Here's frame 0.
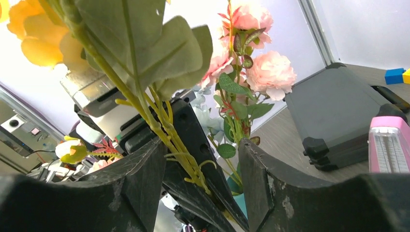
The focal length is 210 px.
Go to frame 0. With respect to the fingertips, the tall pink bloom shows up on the right side of the frame.
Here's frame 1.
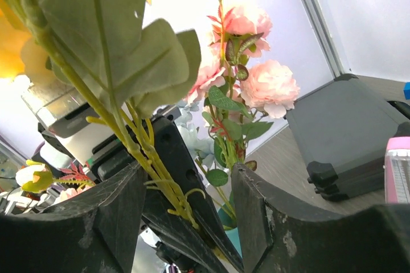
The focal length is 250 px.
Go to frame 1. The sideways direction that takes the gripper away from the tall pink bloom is left.
